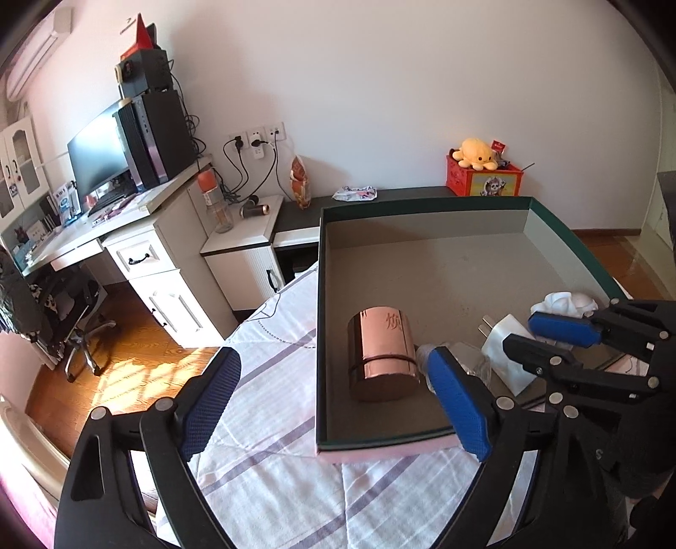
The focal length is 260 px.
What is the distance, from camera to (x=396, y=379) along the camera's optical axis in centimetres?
14.3

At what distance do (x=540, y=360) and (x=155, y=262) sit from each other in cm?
98.8

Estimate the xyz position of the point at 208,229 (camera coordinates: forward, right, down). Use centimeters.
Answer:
(99.5, -51.9, -20.2)

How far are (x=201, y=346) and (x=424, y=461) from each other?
1206 mm

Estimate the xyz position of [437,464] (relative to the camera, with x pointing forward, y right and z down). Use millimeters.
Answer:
(127, 69, 121)

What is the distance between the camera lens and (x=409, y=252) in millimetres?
285

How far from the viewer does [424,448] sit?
0.390 ft

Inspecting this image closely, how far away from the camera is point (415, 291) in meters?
0.241

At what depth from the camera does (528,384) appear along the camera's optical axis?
132 mm

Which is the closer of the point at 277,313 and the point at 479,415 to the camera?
the point at 479,415

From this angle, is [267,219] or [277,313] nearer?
[277,313]

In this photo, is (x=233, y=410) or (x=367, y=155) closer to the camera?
(x=233, y=410)

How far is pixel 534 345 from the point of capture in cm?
11.5

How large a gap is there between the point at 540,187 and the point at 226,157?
1741 millimetres

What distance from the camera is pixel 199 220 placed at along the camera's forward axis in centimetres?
94.1

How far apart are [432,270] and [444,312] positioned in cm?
5.9

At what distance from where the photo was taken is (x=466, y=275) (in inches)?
9.72

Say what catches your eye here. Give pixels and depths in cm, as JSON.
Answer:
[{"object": "striped bedsheet", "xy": [270, 477], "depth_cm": 13.3}, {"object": "copper canister", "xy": [382, 359], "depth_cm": 14.7}]
